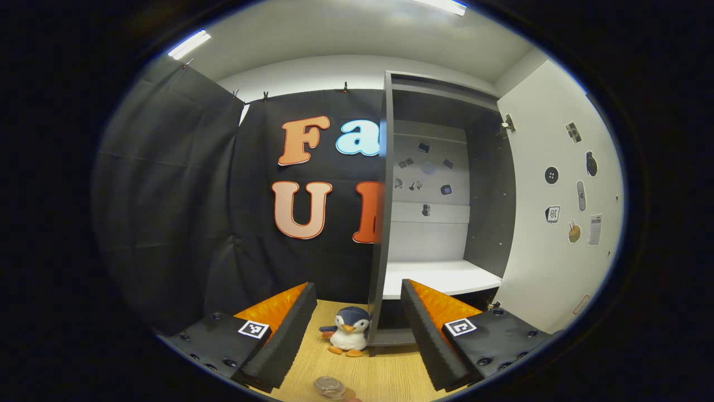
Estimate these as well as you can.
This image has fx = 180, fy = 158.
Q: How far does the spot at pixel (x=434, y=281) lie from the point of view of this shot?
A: 40.4 centimeters.
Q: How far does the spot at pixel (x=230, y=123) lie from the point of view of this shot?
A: 77.5 centimeters.
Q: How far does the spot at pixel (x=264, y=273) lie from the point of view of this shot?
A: 82.1 centimeters.
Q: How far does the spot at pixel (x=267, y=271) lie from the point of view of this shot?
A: 83.3 centimeters.
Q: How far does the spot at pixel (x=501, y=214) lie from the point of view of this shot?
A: 39.7 centimeters.
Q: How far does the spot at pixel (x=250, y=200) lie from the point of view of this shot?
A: 83.1 centimeters.
